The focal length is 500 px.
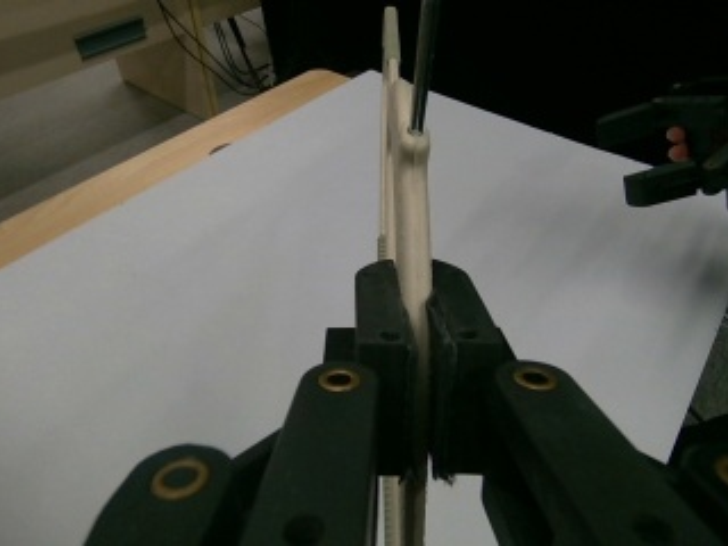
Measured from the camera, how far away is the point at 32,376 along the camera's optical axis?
34.6 cm

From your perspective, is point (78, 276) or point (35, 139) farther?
point (35, 139)

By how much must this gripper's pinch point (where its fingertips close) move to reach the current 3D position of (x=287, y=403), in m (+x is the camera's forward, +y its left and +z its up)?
(0.220, 0.059, -0.081)

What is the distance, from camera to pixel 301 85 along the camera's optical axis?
70.1 cm

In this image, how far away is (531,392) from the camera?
68 millimetres

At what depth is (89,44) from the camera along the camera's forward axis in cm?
134.7

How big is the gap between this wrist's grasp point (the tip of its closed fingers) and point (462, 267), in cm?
32.2

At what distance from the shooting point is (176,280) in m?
0.41

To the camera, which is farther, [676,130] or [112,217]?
[112,217]

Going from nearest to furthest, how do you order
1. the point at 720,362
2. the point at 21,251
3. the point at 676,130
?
1. the point at 676,130
2. the point at 21,251
3. the point at 720,362

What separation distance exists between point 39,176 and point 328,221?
1.48m

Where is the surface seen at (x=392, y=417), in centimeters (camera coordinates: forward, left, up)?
(8.1, -0.5, -2.4)

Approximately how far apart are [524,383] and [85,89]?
7.573 feet

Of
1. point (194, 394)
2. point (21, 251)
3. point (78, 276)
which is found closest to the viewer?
point (194, 394)

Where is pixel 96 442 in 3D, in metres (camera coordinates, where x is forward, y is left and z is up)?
(0.312, 0.172, -0.109)

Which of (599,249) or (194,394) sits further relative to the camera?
(599,249)

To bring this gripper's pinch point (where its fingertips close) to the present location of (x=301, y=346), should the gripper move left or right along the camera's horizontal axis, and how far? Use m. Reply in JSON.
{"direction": "left", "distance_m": 0.054}

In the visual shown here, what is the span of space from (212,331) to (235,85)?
169.6 cm

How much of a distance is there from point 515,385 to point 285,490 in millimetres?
35

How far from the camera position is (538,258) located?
17.11 inches

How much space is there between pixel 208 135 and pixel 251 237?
0.23 metres

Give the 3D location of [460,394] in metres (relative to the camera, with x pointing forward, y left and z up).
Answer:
(0.079, -0.015, -0.019)

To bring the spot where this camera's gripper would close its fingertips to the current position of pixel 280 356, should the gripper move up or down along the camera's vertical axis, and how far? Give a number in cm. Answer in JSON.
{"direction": "down", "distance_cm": 5.3}

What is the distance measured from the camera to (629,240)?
1.483 feet

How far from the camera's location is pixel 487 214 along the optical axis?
47.6cm

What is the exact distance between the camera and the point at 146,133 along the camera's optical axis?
1.72 meters

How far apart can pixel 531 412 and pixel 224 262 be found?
1.284 feet
